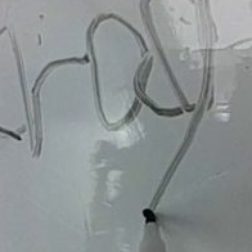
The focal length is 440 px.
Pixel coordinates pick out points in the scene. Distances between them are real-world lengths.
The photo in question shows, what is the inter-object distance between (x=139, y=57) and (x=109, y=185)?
0.145 ft

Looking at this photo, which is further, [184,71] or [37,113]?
[37,113]

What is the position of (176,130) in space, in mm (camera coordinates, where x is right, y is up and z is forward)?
(15, -1, 128)

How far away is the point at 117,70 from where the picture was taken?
12.9 cm

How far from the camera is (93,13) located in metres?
0.12

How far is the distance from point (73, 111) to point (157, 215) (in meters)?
0.04

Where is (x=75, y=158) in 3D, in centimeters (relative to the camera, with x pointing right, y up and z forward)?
(-1.7, -1.1, 14.5)

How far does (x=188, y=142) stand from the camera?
12.8cm

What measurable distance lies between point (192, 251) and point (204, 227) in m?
0.01

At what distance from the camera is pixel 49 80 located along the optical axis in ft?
0.45

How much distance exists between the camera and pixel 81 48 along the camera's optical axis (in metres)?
0.13

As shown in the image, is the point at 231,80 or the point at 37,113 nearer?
the point at 231,80

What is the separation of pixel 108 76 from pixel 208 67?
30 mm

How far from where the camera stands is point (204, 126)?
124 mm

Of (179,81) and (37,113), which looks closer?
(179,81)

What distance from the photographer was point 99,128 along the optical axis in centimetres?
13.8

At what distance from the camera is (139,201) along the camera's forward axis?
14.1 cm

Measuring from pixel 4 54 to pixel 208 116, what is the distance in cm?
6.9

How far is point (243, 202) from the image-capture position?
12.8cm

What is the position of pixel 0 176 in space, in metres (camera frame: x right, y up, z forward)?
(-0.047, -0.018, 0.160)
